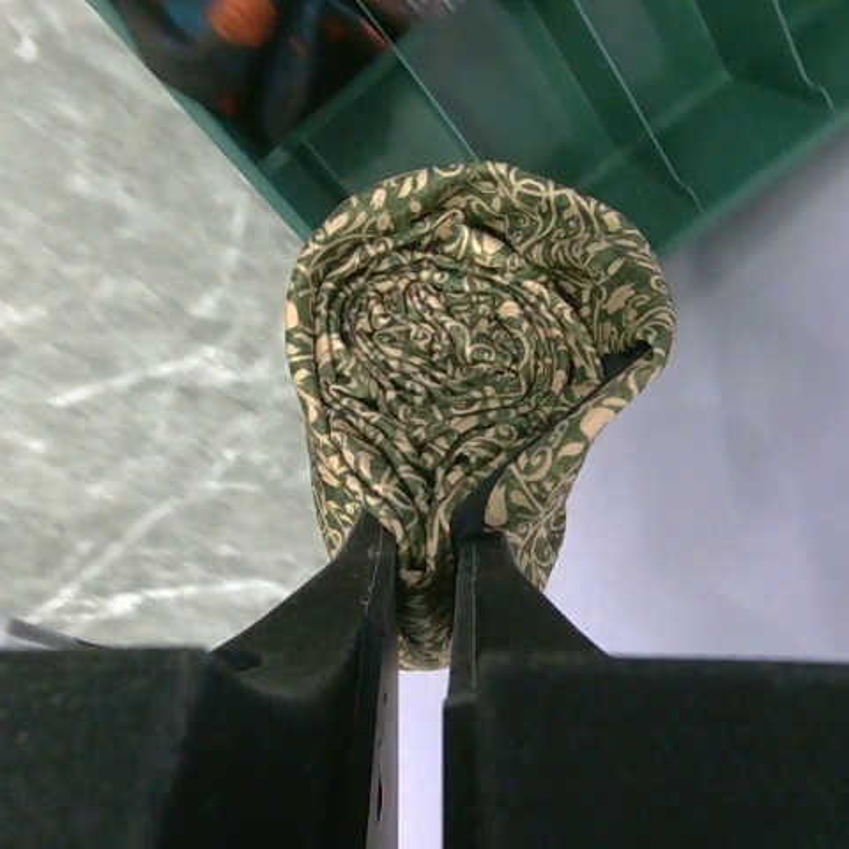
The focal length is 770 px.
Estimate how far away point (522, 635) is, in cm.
8.2
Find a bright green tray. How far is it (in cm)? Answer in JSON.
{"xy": [497, 75], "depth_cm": 33.0}
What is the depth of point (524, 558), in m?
0.128
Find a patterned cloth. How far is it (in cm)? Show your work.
Position in the image: (481, 319)
Endpoints: (287, 320), (576, 475)
Apparent span = sqrt((576 - 287)^2 + (475 - 320)^2) = 328 px
True span: about 5.8 cm
Distance from the camera = focal length * true span / apparent span = 770 * 5.8 / 328 = 13.6 cm
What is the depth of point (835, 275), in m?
0.297
